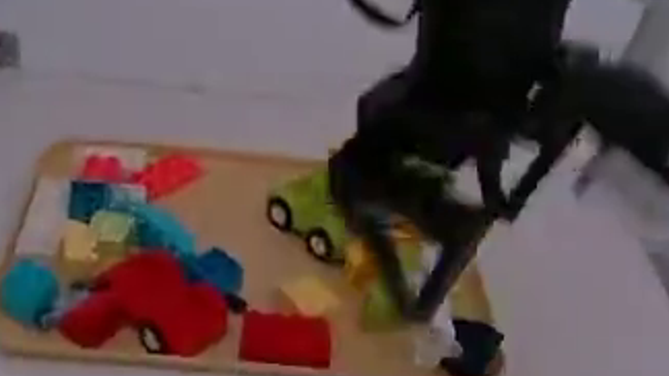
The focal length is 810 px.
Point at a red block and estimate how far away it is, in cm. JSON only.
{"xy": [290, 339], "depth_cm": 57.2}
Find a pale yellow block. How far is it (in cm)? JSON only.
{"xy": [306, 294], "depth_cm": 61.2}
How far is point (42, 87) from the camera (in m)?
0.837
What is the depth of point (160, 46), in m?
0.844
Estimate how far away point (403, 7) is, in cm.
80.1
